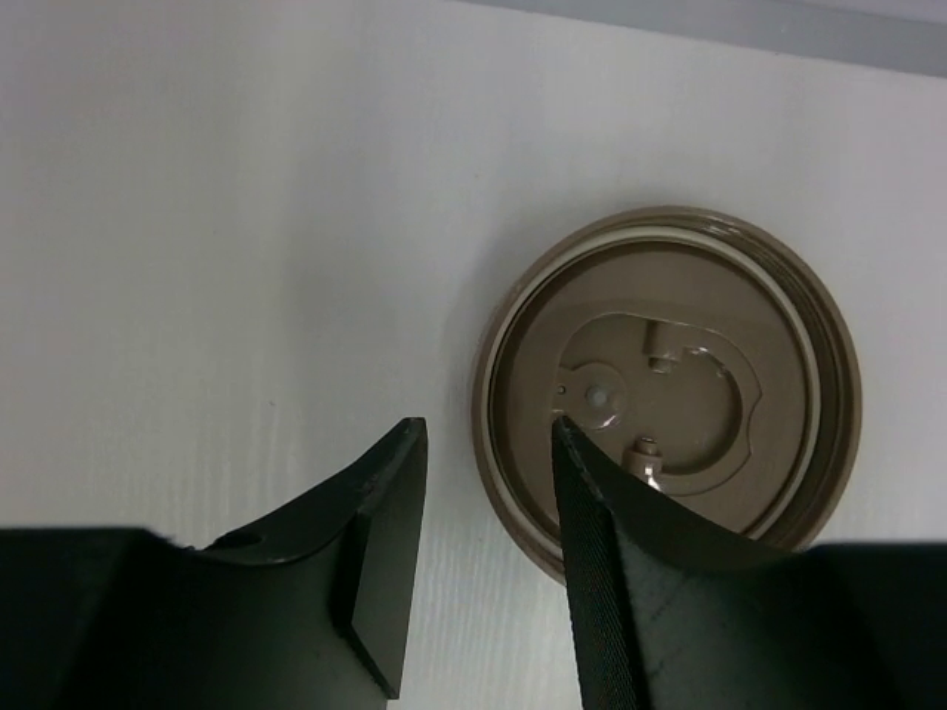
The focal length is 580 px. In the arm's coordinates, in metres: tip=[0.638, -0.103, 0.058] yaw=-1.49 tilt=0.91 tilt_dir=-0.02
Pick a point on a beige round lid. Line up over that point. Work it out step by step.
Beige round lid: at (672, 329)
Spot straight below the gripper: (478, 425)
Offset right in the image ≈ 0.059 m
Offset up in the image ≈ 0.028 m
Image right, in the arm's axes = (cos(yaw), sin(yaw)) = (cos(-1.49), sin(-1.49)) = (0.081, -0.997)
Image up, in the arm's axes = (-sin(yaw), cos(yaw)) = (0.997, 0.081)
Move = offset right × image right + offset up × image up = 0.059 × (0.081, -0.997) + 0.028 × (0.997, 0.081) = (0.033, -0.057) m
Target = tip + move = (0.638, -0.103) + (0.033, -0.057) = (0.671, -0.160) m
Length of the move = √(0.033² + (-0.057)²) = 0.066 m
Lined up before moving (within 0.02 m)? 0.066 ≥ 0.02, so no
